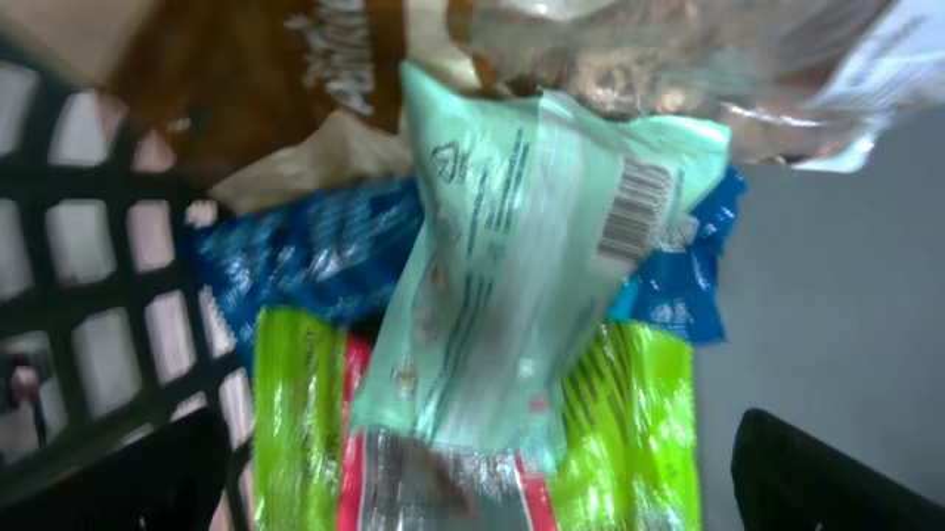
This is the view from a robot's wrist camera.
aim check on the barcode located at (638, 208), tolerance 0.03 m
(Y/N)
N
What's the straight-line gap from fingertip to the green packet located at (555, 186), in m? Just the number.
0.061
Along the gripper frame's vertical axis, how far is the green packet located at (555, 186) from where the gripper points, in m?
up 0.039
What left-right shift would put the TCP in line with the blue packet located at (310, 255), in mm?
left 54
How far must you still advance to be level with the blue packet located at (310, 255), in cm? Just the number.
7.5
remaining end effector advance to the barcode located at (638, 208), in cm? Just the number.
4.4
